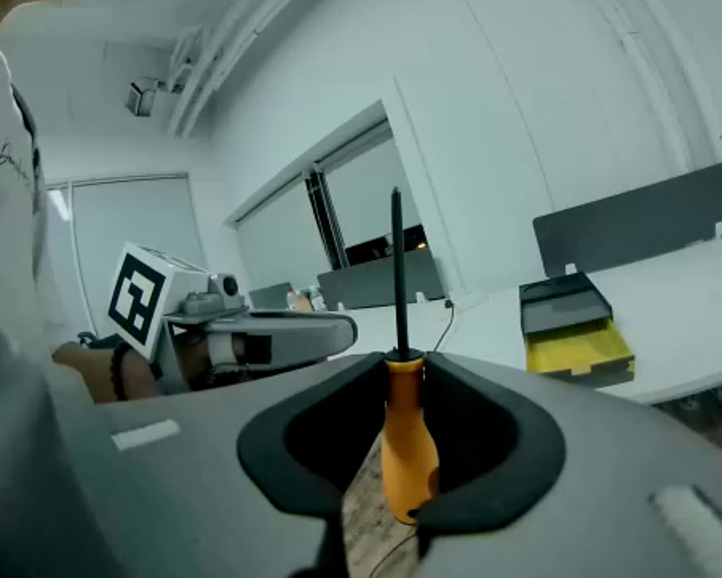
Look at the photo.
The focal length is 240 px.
<question>Measure how far the point at x=345, y=326 and the orange-handled screwdriver seen at x=408, y=447 are from each other.
(A) 91 millimeters (B) 363 millimeters (C) 182 millimeters</question>
<answer>(A)</answer>
<question>Of the orange-handled screwdriver seen at x=408, y=447 and the point at x=345, y=326, which lies nearer to the camera?
(A) the point at x=345, y=326 (B) the orange-handled screwdriver seen at x=408, y=447</question>
<answer>(B)</answer>
<question>how far away is the point at x=272, y=225 from the camera in this shot
(A) 3212 millimeters (B) 2063 millimeters (C) 7787 millimeters (D) 5002 millimeters</question>
<answer>(B)</answer>
<question>Range to the point at x=382, y=296?
(A) 1257 millimeters (B) 652 millimeters (C) 4680 millimeters (D) 2426 millimeters</question>
<answer>(A)</answer>
<question>Camera distance of the point at x=307, y=399?
(A) 75 millimeters (B) 163 millimeters</question>
<answer>(A)</answer>
